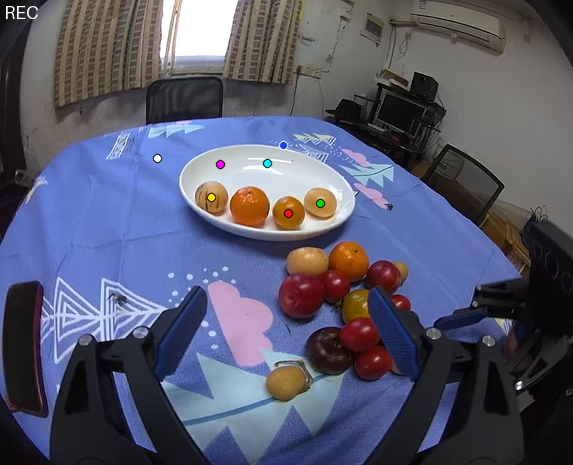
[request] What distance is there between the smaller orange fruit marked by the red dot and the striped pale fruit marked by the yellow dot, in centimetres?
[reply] Somewhere around 9.1 centimeters.
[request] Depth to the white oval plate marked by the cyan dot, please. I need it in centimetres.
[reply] It's about 39.6 centimeters away.
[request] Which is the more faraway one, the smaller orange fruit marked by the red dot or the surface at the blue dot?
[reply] It's the surface at the blue dot.
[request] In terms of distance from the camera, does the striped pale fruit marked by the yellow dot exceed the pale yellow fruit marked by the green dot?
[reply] No
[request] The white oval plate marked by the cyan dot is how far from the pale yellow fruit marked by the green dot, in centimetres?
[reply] Close to 16.2 centimeters.
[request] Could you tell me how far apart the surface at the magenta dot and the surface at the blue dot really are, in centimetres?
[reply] Estimated: 21.0 centimeters.
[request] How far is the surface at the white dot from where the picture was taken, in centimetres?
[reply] Looks like 36.9 centimeters.
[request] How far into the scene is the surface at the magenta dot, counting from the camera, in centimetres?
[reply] Somewhere near 35.4 centimeters.
